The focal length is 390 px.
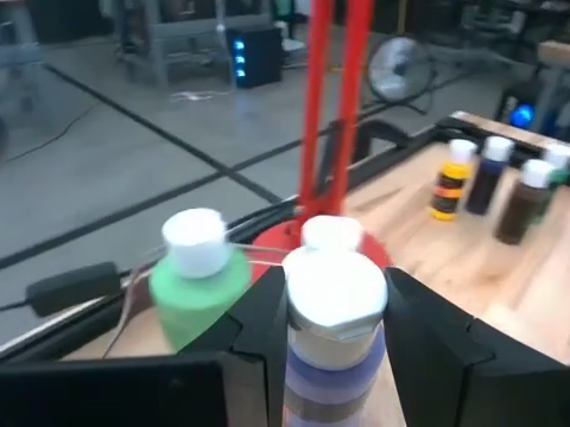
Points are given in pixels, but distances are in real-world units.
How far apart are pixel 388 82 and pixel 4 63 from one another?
273.4 cm

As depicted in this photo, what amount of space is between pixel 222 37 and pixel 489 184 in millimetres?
3398

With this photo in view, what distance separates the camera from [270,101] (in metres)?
3.367

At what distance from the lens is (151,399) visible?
0.117 ft

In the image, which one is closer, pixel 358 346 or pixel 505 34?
pixel 358 346

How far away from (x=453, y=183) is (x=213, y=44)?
3621 millimetres

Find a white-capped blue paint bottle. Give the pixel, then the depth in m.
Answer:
(334, 311), 0.093 m

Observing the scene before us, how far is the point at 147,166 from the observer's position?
236.3 cm

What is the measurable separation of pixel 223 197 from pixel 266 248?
5.720 ft

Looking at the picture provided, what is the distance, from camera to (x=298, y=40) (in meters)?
4.235

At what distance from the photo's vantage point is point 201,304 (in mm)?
183

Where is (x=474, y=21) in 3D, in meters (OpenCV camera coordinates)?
(2.164, -2.190, 4.229)

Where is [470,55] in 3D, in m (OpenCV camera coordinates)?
(2.202, -1.877, 4.393)

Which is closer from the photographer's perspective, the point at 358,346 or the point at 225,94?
the point at 358,346

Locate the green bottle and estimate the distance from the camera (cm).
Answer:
[200,275], 18.6 cm

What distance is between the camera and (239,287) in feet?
0.630

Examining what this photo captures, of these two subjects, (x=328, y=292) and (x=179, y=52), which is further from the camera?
(x=179, y=52)

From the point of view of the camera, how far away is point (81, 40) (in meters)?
4.050

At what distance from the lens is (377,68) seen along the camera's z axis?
3.146 metres
